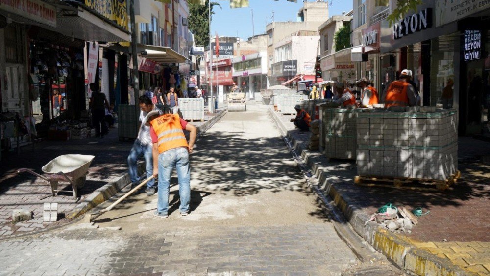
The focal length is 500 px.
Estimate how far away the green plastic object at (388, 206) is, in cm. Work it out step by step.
Endpoints: (376, 211), (397, 210)
Real size ≈ 25.9 cm
Size in pixels = √((397 - 376)² + (211 - 210)²) = 21 px
Depth = focal length · real size / size in pixels = 500 · 25.9 / 21 = 616.7 cm
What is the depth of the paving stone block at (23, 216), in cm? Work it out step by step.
Endpoints: (11, 216), (32, 213)
Real size ≈ 27.4 cm
Size in pixels = √((32 - 11)² + (216 - 213)²) = 21 px
Depth = focal length · real size / size in pixels = 500 · 27.4 / 21 = 652.4 cm
